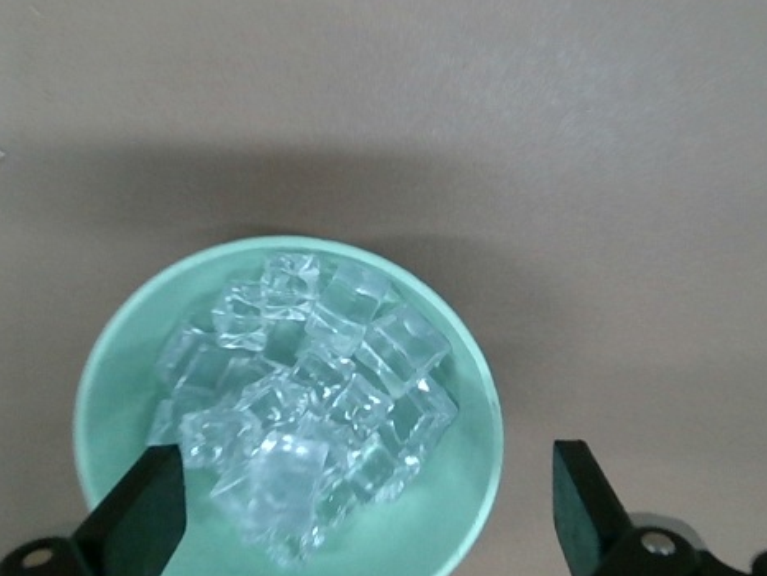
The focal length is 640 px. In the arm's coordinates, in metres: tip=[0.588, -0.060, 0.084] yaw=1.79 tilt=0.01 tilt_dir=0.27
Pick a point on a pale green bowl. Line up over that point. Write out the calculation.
Pale green bowl: pixel (379, 563)
Going straight down, the gripper lands at: (377, 380)
Error right in the picture ≈ 0.000 m
Error up in the picture ≈ -0.063 m
Picture right, in the arm's axes = (cos(yaw), sin(yaw)) = (cos(1.79), sin(1.79)) = (-0.217, 0.976)
Picture up, in the arm's axes = (-sin(yaw), cos(yaw)) = (-0.976, -0.217)
Move = error right × picture right + error up × picture up = 0.000 × (-0.217, 0.976) + (-0.063) × (-0.976, -0.217) = (0.061, 0.014) m
New position = tip + move = (0.588, -0.060) + (0.061, 0.014) = (0.649, -0.046) m
Distance to move = √(0.061² + 0.014²) = 0.063 m
Lined up before moving (within 0.02 m)? 0.063 ≥ 0.02, so no
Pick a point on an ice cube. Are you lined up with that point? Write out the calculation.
Ice cube: pixel (343, 313)
Going straight down, the gripper lands at: (377, 380)
Error right in the picture ≈ -0.010 m
Error up in the picture ≈ 0.024 m
Picture right, in the arm's axes = (cos(yaw), sin(yaw)) = (cos(1.79), sin(1.79)) = (-0.217, 0.976)
Picture up, in the arm's axes = (-sin(yaw), cos(yaw)) = (-0.976, -0.217)
Move = error right × picture right + error up × picture up = -0.010 × (-0.217, 0.976) + 0.024 × (-0.976, -0.217) = (-0.021, -0.015) m
New position = tip + move = (0.588, -0.060) + (-0.021, -0.015) = (0.567, -0.075) m
Distance to move = √((-0.021)² + (-0.015)²) = 0.026 m
Lined up (within 0.02 m)? 0.026 ≥ 0.02, so no
